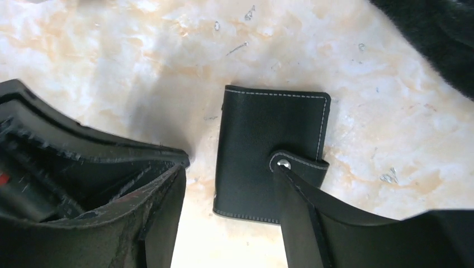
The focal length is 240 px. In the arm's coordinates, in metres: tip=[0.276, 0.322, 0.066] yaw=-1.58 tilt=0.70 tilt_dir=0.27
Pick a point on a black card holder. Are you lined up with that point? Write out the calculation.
Black card holder: at (274, 123)
Going straight down, the gripper lands at: (242, 153)
Error right in the picture ≈ 0.024 m
Error up in the picture ≈ 0.024 m
Picture right, in the arm's axes = (cos(yaw), sin(yaw)) = (cos(-1.58), sin(-1.58)) = (-0.009, -1.000)
Picture up, in the arm's axes = (-sin(yaw), cos(yaw)) = (1.000, -0.009)
Move = error right × picture right + error up × picture up = 0.024 × (-0.009, -1.000) + 0.024 × (1.000, -0.009) = (0.024, -0.024) m
Target = tip + move = (0.276, 0.322) + (0.024, -0.024) = (0.300, 0.298) m
Length of the move = √(0.024² + (-0.024)²) = 0.034 m
Lined up (within 0.02 m)? 0.034 ≥ 0.02, so no
